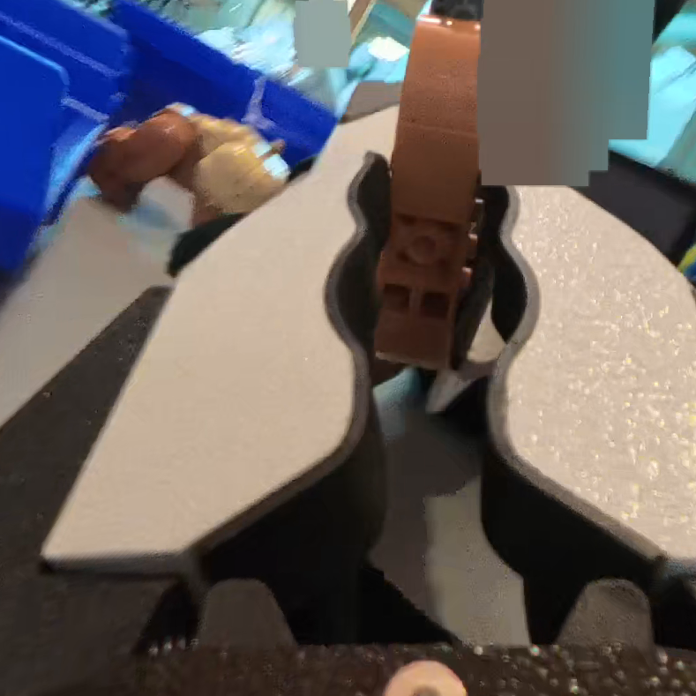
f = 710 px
The depth of the spot at pixel <195, 42> exceeds that of the brown brick stick at <431, 184> by 67.9 centimetres.
In camera coordinates, the spot at pixel <315, 510> has a depth of 7.3 centimetres.
The distance between the camera and the spot at pixel <693, 327> comes out to 8.4 centimetres.
In this image, the spot at pixel <112, 64> is behind the spot at pixel <390, 680> by roughly 36.9 centimetres.
Relative to the camera, the spot at pixel <536, 452> sits at a depth of 7.2 centimetres.
